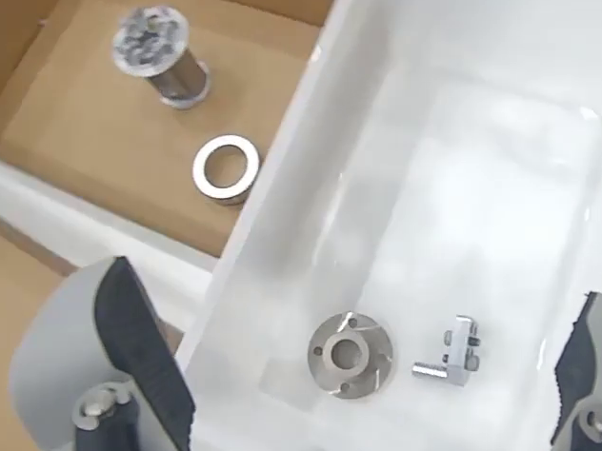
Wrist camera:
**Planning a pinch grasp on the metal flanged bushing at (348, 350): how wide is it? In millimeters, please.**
Close to 55 mm.

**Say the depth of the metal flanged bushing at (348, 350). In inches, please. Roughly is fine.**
The camera is 12 in from the metal flanged bushing at (348, 350).

